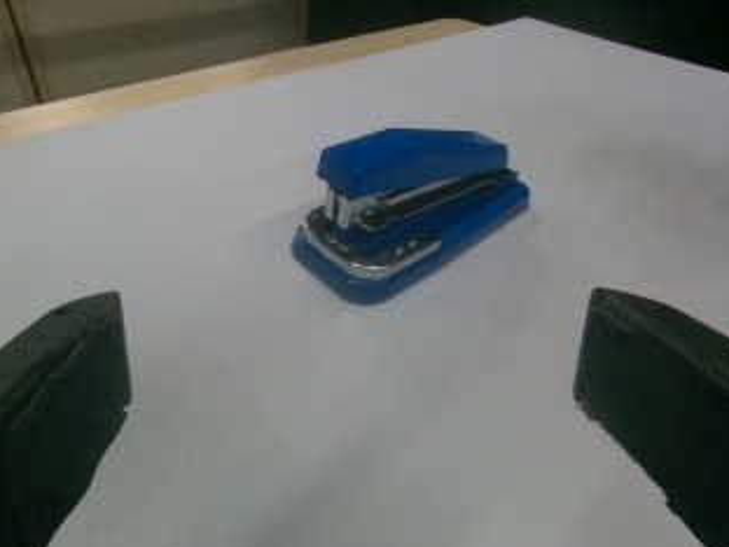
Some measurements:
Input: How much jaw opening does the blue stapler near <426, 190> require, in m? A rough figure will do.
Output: 0.07 metres
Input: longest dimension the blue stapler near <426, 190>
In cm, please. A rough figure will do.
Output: 11 centimetres
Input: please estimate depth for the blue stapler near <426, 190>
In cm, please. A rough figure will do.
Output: 24 centimetres
